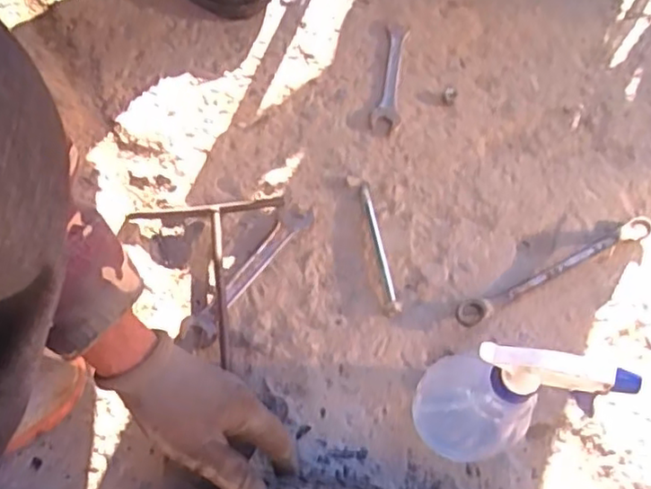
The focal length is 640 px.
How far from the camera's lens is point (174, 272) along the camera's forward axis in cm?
60.5

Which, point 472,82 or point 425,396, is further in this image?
point 472,82

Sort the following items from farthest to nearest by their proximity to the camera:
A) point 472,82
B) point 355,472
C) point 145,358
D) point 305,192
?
point 472,82, point 305,192, point 355,472, point 145,358

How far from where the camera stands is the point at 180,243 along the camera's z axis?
0.620 meters

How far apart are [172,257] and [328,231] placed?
0.508 ft

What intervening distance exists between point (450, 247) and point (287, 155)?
7.47 inches

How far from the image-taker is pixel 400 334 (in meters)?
0.589

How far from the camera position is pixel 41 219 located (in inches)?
8.01

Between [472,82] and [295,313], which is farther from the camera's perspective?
[472,82]

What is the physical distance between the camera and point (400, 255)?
63.1 cm

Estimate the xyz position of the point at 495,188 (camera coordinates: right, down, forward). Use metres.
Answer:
(0.171, -0.052, 0.681)

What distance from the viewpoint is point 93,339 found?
1.331ft

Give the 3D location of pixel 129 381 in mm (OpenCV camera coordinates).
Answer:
(-132, 93, 412)

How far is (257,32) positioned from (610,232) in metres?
0.430

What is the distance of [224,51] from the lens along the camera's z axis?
731 millimetres

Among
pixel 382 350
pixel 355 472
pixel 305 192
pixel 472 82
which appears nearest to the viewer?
pixel 355 472

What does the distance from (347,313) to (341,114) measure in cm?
23.0

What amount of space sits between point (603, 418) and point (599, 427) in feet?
0.034

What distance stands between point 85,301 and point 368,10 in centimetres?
52.2

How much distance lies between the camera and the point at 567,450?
552mm

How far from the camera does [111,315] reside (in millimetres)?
407

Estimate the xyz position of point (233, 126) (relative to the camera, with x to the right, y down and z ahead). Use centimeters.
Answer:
(-10.0, -11.9, 68.8)

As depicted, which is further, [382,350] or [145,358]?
[382,350]
